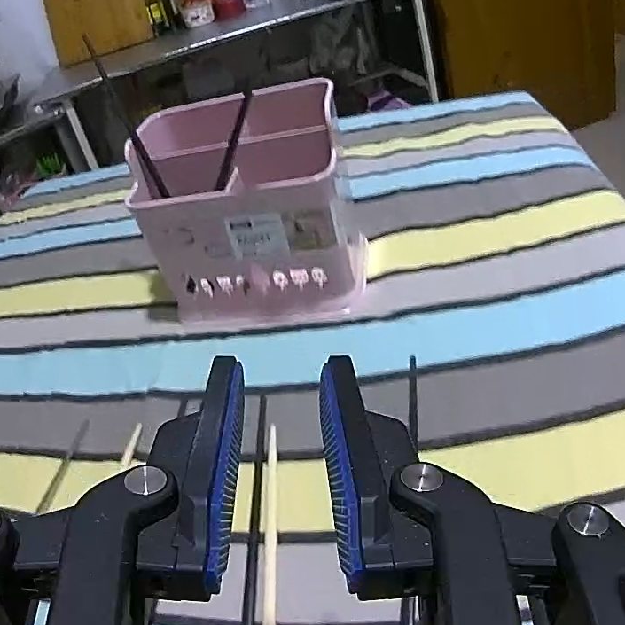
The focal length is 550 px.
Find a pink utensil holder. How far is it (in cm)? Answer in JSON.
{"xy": [248, 210], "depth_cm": 34.6}
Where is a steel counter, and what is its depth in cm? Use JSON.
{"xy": [244, 20], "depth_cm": 143.4}
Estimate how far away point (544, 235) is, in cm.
37.6
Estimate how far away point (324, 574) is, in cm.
22.5
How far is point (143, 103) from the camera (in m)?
1.655
